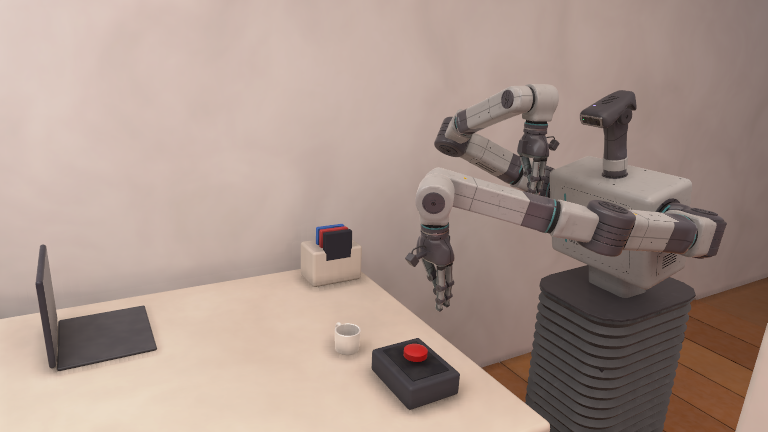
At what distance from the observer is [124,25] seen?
149.5cm

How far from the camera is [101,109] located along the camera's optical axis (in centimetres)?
152.5

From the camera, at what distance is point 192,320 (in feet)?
4.955

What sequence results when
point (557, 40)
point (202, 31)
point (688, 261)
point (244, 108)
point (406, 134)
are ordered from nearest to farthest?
point (202, 31) → point (244, 108) → point (406, 134) → point (557, 40) → point (688, 261)

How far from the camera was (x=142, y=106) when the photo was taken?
1.576 m

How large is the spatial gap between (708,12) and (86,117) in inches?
115.93

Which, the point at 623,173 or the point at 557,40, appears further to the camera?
the point at 557,40

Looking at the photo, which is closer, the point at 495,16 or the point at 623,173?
the point at 623,173

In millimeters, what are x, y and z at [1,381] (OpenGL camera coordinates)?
(-871, -377, -1208)

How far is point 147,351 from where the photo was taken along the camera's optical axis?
134.3 centimetres

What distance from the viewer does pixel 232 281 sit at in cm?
176.8

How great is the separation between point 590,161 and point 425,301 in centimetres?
102.7

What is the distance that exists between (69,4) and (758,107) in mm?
3666

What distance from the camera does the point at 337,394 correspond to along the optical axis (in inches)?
48.04

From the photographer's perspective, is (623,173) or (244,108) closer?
(623,173)

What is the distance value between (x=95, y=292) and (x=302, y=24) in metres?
1.079

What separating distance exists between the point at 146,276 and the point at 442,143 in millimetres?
1044

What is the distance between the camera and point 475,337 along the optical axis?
259.3 centimetres

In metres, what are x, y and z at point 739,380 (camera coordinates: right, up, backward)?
(1.795, -0.831, -2.679)

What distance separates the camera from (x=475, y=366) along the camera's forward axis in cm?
135.6

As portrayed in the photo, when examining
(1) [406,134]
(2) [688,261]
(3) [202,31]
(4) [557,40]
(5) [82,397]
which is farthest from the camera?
(2) [688,261]

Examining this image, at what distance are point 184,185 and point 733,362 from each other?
2894mm

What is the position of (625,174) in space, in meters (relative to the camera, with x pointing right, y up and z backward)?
(0.674, 0.116, -1.481)
